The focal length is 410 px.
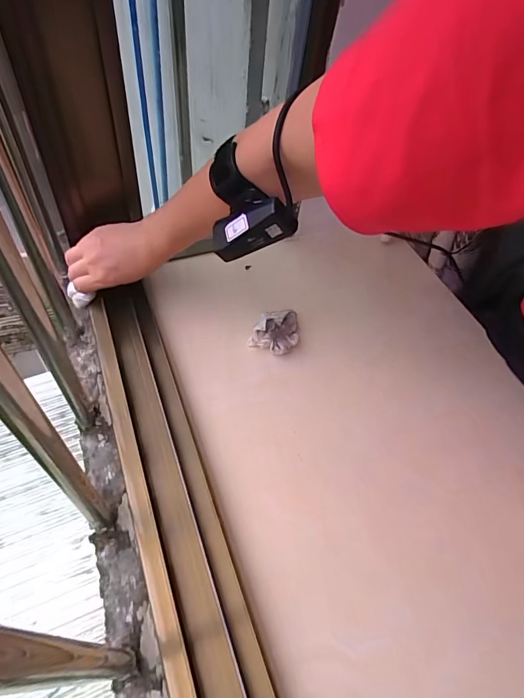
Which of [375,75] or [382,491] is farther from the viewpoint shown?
[382,491]

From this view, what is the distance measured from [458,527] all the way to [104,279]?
1.492 feet

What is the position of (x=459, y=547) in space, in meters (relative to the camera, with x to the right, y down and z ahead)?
(0.194, 0.195, 0.405)

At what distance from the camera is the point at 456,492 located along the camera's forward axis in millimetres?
439

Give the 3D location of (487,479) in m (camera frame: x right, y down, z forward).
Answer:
(0.247, 0.142, 0.446)

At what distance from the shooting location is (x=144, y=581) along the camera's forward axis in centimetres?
36.7

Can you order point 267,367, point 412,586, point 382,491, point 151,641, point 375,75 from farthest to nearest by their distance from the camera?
point 267,367 > point 382,491 > point 412,586 > point 151,641 > point 375,75

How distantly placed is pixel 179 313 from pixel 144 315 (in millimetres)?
42

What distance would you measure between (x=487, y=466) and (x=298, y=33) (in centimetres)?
53.3

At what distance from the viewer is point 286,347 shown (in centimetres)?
49.7

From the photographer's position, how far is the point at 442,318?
595 millimetres

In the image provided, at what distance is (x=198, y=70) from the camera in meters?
0.82

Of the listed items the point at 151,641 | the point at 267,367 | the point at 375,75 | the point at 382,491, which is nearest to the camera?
the point at 375,75

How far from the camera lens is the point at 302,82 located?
0.48 metres

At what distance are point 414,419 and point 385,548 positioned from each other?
15.4 cm

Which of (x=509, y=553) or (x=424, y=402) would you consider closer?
(x=509, y=553)

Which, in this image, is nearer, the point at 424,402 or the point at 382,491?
the point at 382,491

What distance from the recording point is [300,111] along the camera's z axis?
0.28 m

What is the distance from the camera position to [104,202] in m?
0.51

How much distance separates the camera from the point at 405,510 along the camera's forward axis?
0.43 meters

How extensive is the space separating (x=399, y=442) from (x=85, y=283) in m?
0.40

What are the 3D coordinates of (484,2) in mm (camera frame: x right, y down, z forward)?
(93, -145, 162)

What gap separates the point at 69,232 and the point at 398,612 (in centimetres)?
52.0
